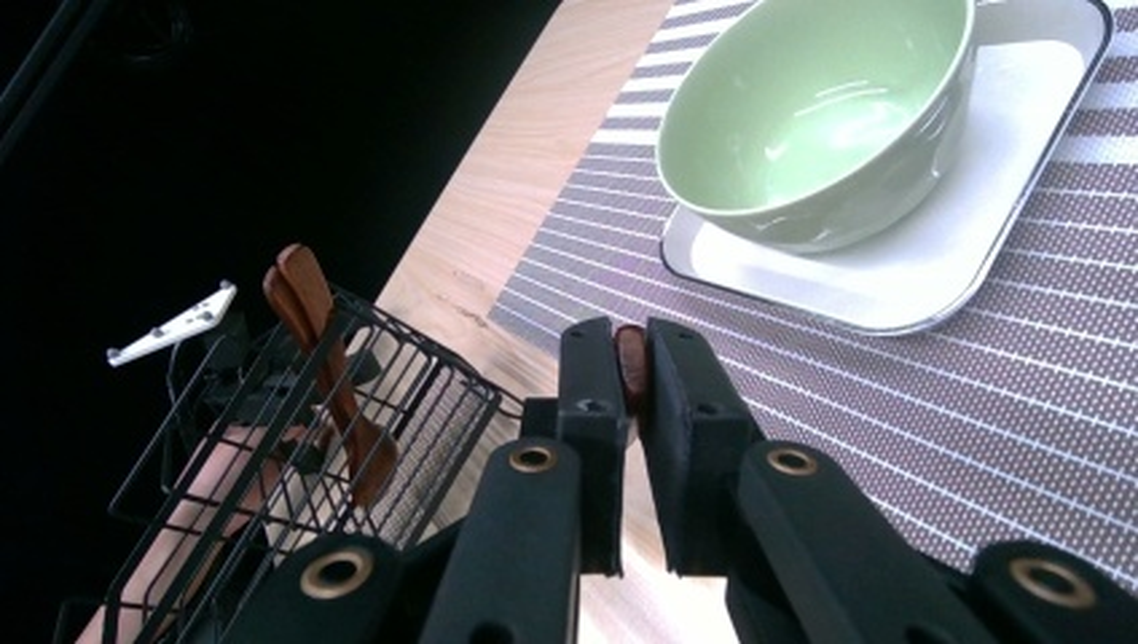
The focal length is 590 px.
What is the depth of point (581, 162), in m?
0.44
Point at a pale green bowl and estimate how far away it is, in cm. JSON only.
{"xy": [811, 127], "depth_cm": 27.5}
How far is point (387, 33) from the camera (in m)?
1.08
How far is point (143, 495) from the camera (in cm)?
106.6
